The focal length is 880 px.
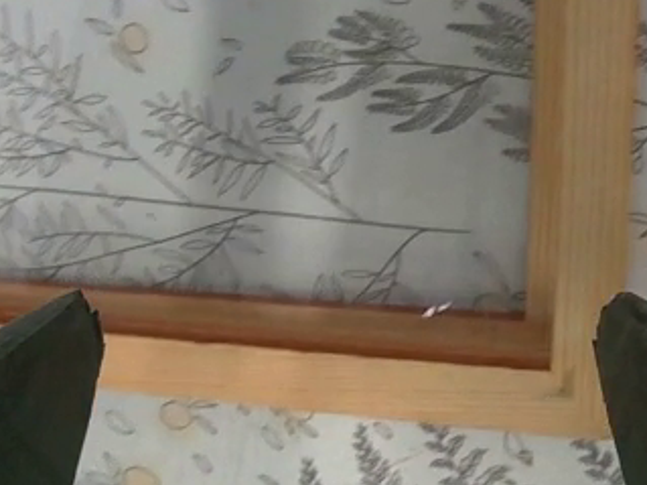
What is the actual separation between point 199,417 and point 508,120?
0.109 metres

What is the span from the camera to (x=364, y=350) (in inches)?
7.82

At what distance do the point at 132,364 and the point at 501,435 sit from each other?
8.9 centimetres

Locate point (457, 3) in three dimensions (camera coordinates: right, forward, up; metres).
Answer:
(0.029, 0.189, 0.052)

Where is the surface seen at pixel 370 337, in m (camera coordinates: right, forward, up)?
(0.011, 0.204, -0.022)

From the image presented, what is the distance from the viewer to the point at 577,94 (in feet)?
0.552

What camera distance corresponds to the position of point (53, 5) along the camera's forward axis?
0.217m

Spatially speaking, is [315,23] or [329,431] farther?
[329,431]

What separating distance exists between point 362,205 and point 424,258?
0.75 inches

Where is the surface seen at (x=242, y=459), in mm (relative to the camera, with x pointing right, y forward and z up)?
(-21, 229, -56)

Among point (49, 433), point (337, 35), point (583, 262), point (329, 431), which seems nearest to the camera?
point (49, 433)

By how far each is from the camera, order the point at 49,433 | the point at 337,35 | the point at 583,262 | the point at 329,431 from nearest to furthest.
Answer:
1. the point at 49,433
2. the point at 583,262
3. the point at 337,35
4. the point at 329,431

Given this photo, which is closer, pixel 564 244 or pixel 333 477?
pixel 564 244

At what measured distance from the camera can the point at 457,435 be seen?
21.0cm

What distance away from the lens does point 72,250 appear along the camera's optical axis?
0.757 ft

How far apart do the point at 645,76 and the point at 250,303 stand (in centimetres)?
10.6

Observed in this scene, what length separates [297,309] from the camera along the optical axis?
0.215 metres

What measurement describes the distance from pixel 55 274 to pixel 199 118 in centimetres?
6.0

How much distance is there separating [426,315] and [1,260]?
116 mm

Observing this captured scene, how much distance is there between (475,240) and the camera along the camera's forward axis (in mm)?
199

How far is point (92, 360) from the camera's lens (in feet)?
0.485

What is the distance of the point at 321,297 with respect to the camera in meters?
0.213

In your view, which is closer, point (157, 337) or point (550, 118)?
point (550, 118)
